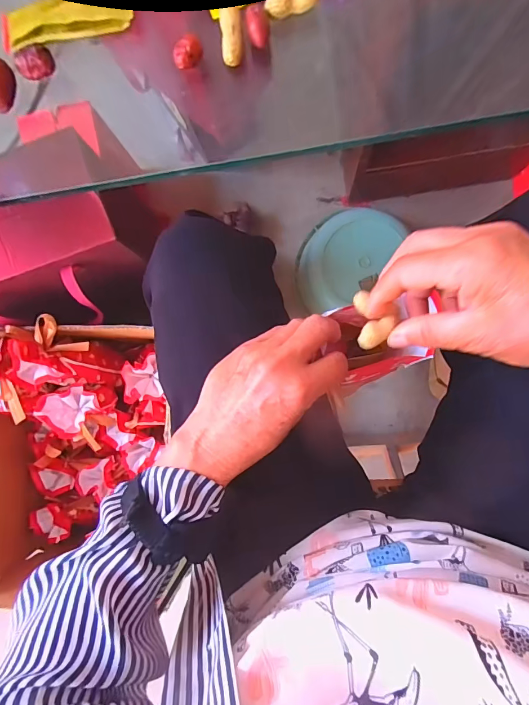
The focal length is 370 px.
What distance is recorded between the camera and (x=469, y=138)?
24.30 inches

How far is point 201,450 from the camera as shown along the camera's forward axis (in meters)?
0.256

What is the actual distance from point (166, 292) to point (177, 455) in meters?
0.139

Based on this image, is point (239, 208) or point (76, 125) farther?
point (239, 208)

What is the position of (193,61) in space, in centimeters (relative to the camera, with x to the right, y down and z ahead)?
(-5.2, -21.2, 30.4)

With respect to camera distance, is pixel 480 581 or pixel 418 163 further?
pixel 418 163

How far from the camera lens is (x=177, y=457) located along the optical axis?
10.16 inches

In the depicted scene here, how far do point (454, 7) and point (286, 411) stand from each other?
53.97 inches

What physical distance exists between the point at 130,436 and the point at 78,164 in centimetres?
40.3

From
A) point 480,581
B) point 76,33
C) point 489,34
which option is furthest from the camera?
point 489,34

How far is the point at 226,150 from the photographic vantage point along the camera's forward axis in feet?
2.412

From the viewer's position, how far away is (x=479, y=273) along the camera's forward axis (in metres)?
0.195

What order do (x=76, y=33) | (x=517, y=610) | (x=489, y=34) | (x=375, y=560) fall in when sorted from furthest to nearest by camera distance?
(x=489, y=34)
(x=76, y=33)
(x=375, y=560)
(x=517, y=610)

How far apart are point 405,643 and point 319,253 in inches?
24.54

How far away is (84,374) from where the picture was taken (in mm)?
544

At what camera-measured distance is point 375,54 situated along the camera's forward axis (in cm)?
115.5

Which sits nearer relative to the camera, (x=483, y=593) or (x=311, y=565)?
(x=483, y=593)

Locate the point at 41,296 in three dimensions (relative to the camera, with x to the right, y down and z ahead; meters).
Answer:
(-0.279, -0.066, 0.487)

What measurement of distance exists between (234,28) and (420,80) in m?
1.210

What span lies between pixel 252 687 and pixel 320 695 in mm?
39

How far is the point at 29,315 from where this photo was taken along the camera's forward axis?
499 millimetres

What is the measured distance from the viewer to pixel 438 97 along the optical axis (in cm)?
125.6

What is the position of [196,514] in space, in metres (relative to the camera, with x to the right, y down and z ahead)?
(-0.047, 0.115, 0.247)
